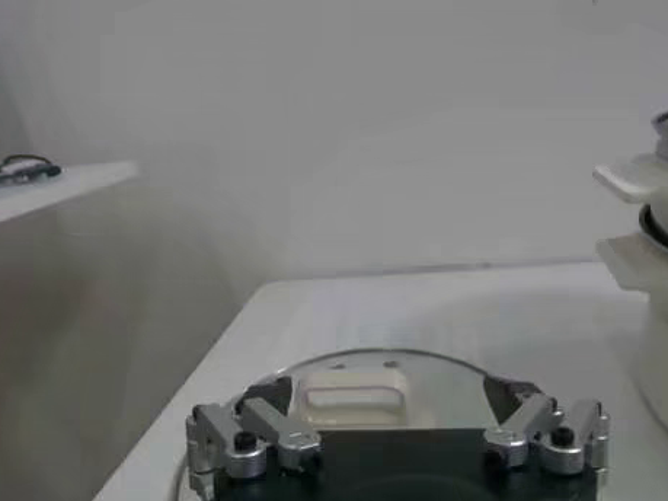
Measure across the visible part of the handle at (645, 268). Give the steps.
True size ≈ 3.3 cm
Opposite edges: (629, 289), (659, 251)
Size in pixels = √((659 − 629)² + (289 − 251)²) = 48 px
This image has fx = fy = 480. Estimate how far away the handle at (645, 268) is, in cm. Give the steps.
Distance from the camera = focal length × true size ÷ size in pixels = 480 × 3.3 ÷ 48 = 33.0 cm
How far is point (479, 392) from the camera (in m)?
0.426
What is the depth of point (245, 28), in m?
0.619
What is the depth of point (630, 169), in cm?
31.4
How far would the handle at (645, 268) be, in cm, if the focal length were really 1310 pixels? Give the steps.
Distance from the camera = focal length × true size ÷ size in pixels = 1310 × 3.3 ÷ 48 = 90.1 cm
